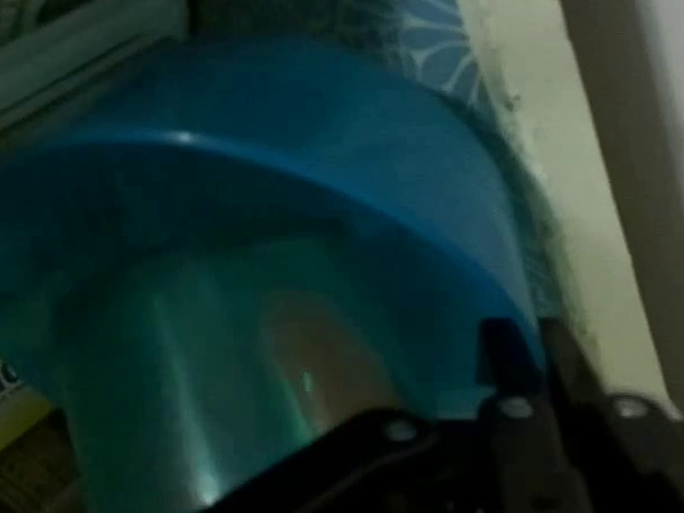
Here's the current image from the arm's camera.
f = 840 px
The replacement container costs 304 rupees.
Prompt: Depth reading at the surface at (331, 250)?
Response: About 170 millimetres.

Prompt: Which would the camera see as farther away: the teal cup at pixel (179, 374) or the surface at (577, 235)?
Response: The surface at (577, 235).

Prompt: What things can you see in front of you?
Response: I can see a blue bowl-like container, a translucent teal cup-like object, a patterned blue surface, a pale ledge, part of something yellow, and my dark gripper.

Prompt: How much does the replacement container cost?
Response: The replacement container costs 304 rupees.

Prompt: The surface at (681, 347) or the blue bowl at pixel (361, 145): which one is farther away from the camera?
Response: The surface at (681, 347).

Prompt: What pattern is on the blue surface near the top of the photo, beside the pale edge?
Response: It has a light-coloured, petal-like floral pattern on blue.

Prompt: Which is at less depth: the surface at (234, 135) or the surface at (545, 326)?
Response: The surface at (234, 135).

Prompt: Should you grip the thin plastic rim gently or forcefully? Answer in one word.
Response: Gently

